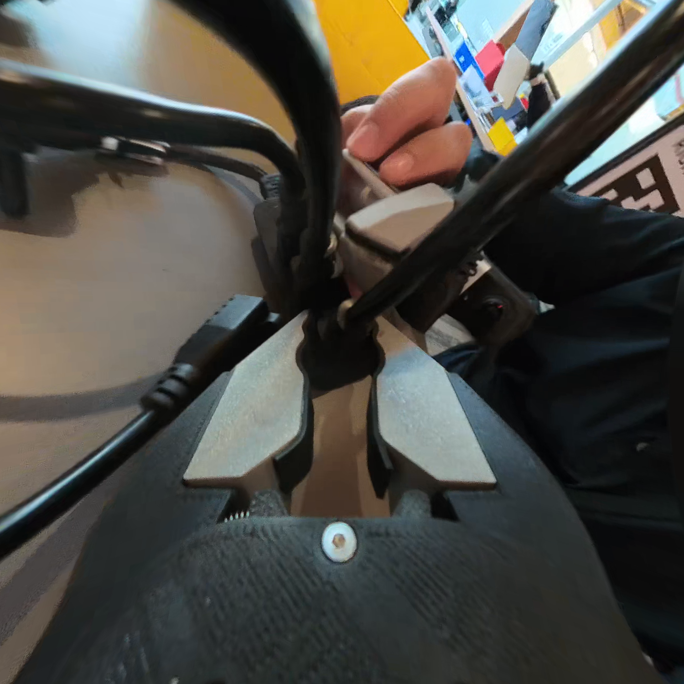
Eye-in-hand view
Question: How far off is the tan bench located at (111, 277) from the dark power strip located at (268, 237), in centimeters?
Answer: Just about 8 centimeters.

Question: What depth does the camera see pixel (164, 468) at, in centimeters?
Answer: Close to 7 centimeters.

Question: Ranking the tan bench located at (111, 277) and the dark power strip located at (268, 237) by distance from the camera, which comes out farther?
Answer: The dark power strip lies farther out.

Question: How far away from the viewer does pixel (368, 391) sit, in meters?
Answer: 0.20 meters from the camera.

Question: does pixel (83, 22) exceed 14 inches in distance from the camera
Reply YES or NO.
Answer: NO

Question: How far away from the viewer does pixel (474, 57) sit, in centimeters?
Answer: It's 259 centimeters away.

